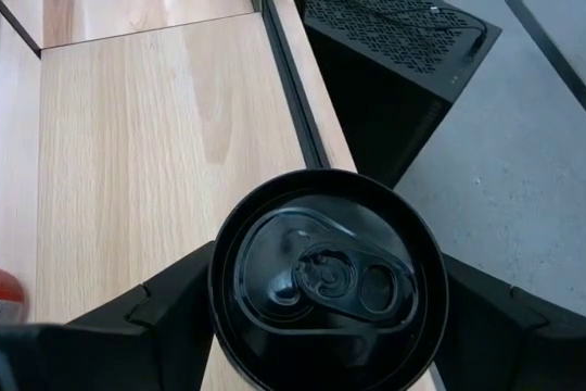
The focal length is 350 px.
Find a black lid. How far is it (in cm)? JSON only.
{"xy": [328, 289], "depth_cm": 7.1}
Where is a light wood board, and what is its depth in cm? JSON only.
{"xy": [168, 134], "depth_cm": 27.1}
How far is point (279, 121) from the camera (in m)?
0.28
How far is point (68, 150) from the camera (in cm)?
26.4
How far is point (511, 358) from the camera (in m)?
0.06
